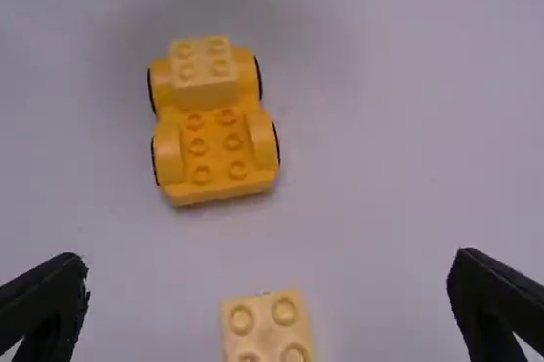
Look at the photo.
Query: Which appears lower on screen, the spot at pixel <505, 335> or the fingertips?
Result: the spot at pixel <505, 335>
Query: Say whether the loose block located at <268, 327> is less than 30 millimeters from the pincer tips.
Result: no
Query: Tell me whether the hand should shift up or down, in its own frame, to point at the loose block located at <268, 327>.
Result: down
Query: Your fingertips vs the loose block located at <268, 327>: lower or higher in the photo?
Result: higher
